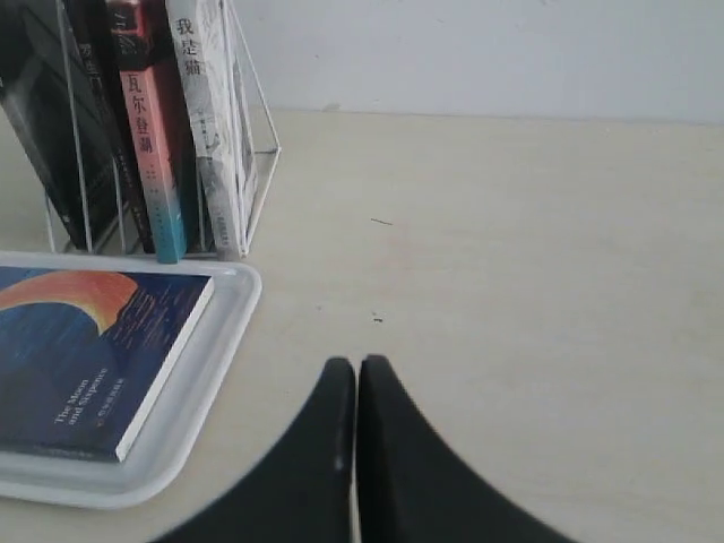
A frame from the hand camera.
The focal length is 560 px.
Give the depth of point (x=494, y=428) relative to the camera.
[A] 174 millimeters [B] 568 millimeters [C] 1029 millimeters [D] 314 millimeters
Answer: [D] 314 millimeters
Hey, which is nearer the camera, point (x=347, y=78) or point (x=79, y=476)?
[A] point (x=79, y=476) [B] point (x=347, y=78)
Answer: [A] point (x=79, y=476)
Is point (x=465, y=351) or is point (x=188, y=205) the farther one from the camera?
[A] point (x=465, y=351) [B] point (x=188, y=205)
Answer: [B] point (x=188, y=205)
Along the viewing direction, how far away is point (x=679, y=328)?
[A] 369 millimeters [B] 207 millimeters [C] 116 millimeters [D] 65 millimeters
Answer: [A] 369 millimeters
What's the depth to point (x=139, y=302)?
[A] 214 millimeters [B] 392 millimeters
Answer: [B] 392 millimeters
